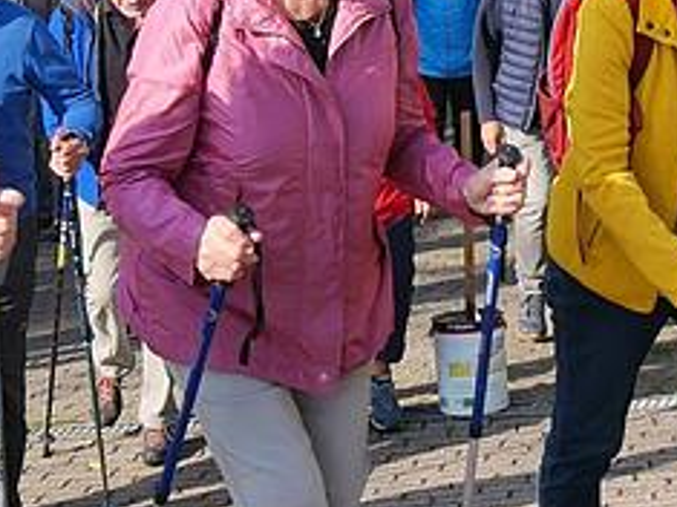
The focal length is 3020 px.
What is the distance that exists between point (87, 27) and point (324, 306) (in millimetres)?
5077

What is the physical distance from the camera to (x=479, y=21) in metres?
12.3

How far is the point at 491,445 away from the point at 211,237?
15.4 feet

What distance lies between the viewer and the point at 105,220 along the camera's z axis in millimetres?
10635

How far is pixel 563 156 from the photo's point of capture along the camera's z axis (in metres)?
6.95

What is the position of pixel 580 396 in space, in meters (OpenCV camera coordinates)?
(0.56, 0.33, 6.93)

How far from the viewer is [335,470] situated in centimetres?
627

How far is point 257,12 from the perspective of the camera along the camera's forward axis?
606 cm

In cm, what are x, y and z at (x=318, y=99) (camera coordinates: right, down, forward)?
(-4, -31, 609)

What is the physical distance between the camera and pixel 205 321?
6.02m

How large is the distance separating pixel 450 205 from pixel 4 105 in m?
3.26

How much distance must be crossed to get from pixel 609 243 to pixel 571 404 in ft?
1.40

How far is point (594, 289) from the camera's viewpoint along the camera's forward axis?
269 inches

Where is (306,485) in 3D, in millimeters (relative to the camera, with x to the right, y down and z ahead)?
(-63, 464, 6053)

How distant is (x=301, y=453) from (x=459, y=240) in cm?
937

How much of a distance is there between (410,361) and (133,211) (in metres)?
6.30

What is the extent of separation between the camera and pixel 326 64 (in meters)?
6.13

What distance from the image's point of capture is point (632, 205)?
6.55 meters
